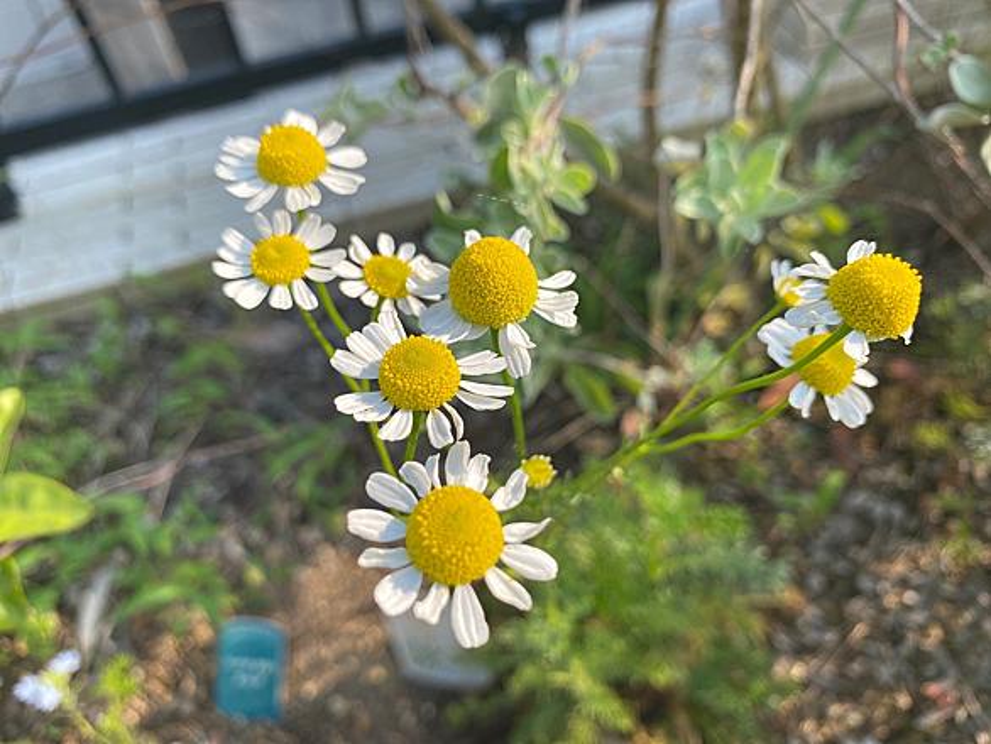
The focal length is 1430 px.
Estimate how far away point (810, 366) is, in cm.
14.3
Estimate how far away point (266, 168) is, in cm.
15.3
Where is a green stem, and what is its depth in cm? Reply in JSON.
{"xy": [699, 410], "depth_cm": 14.3}
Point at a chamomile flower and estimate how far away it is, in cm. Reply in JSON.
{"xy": [448, 541], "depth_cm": 12.9}
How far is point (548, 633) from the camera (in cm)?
20.6
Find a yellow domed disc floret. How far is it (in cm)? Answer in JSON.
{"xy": [454, 535], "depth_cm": 12.9}
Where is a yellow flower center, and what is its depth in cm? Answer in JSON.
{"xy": [876, 295], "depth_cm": 13.2}
